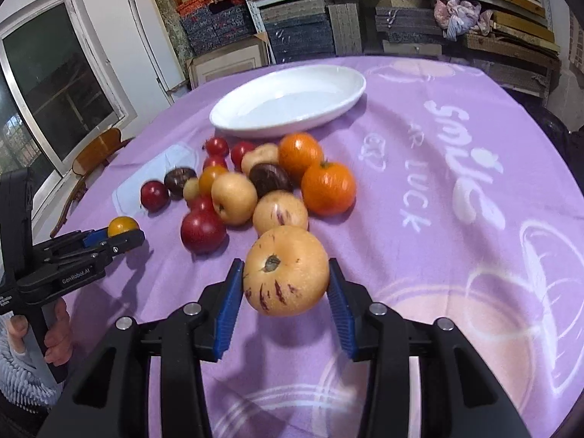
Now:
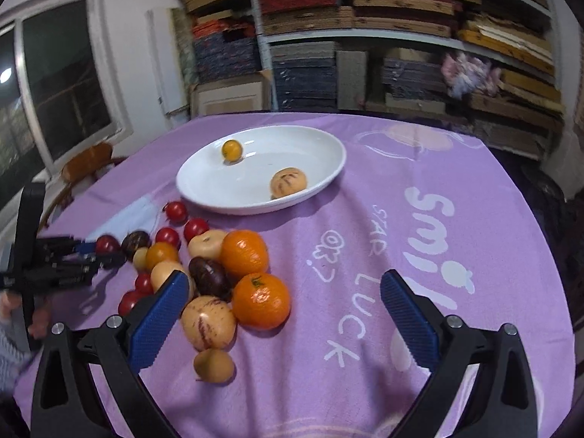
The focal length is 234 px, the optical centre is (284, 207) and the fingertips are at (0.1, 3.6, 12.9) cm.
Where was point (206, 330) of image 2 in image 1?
[285, 216]
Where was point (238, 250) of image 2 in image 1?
[297, 147]
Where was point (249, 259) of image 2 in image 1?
[308, 152]
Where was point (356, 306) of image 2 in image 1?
[413, 184]
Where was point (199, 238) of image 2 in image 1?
[252, 153]
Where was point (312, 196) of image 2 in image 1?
[346, 110]
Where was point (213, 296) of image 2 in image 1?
[282, 189]
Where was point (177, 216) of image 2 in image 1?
[218, 150]
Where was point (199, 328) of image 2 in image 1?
[277, 216]
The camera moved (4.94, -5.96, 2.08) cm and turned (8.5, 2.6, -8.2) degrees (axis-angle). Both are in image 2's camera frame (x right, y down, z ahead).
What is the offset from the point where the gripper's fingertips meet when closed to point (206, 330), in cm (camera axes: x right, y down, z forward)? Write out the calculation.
In image 1: (285, 216)
Lens distortion: too large to triangulate
Estimated depth: about 14.8 cm
Right of the camera: about -5.7 cm
Down from the camera: about 9.0 cm
From the fingertips = (right, down, depth) - fingertips = (-5.7, 9.0, 14.8) - (0.1, 3.6, 12.9) = (-5.8, 5.4, 1.9) cm
Between the fingers? no
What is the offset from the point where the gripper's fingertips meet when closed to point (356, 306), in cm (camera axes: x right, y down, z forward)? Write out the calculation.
In image 1: (413, 184)
Lens distortion: too large to triangulate
Estimated depth: about 17.7 cm
Right of the camera: about 6.1 cm
Down from the camera: about 8.4 cm
From the fingertips = (right, down, depth) - fingertips = (6.1, 8.4, 17.7) - (0.1, 3.6, 12.9) = (6.0, 4.8, 4.8) cm
Between the fingers? no
